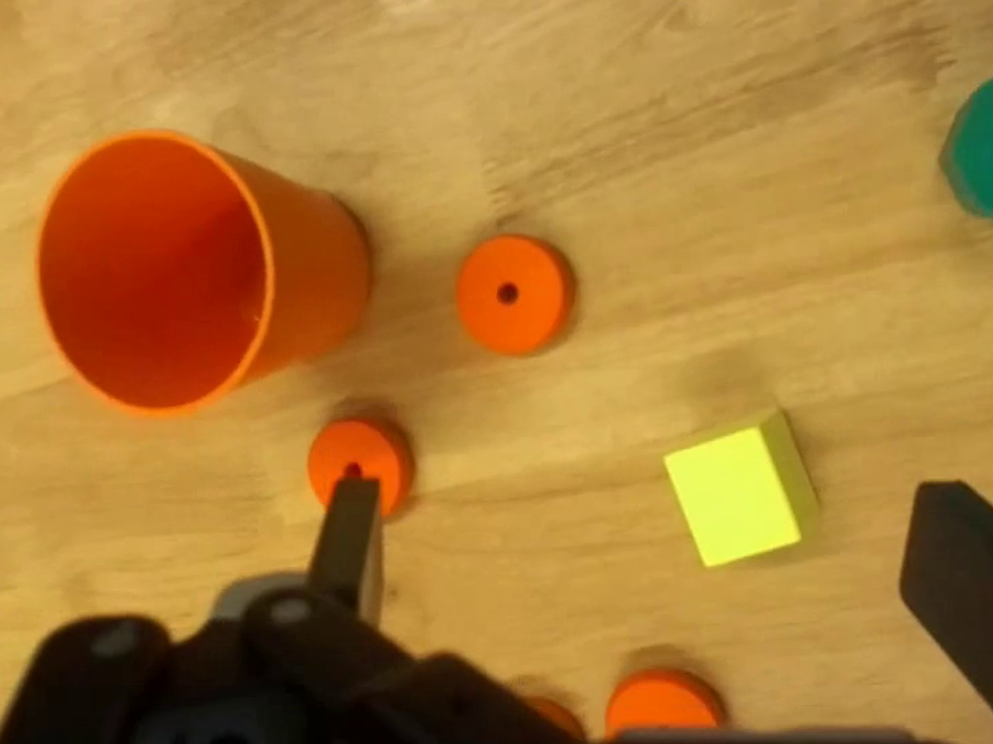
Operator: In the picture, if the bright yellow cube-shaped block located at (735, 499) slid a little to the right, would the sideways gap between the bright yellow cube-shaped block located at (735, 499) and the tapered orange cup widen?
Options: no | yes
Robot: yes
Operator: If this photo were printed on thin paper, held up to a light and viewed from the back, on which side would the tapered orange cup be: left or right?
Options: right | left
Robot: right
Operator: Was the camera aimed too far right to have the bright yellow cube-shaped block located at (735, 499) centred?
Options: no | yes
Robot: no
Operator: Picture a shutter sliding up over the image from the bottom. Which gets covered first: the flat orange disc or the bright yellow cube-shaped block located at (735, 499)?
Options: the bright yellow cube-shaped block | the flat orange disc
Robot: the bright yellow cube-shaped block
